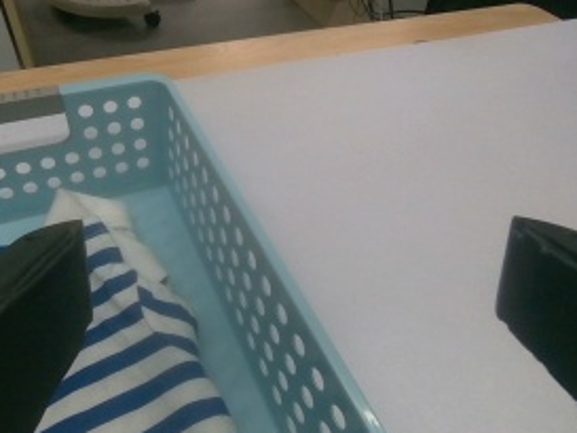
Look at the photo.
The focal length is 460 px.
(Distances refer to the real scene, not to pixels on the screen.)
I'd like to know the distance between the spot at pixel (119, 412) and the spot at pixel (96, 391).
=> 0.6 inches
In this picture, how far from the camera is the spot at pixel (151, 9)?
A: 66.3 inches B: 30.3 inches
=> A
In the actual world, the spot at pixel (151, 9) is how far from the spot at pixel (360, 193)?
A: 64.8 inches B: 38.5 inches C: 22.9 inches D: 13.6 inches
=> A
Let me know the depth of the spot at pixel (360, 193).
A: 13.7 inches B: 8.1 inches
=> A
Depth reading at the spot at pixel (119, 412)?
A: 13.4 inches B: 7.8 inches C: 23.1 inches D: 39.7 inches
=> B
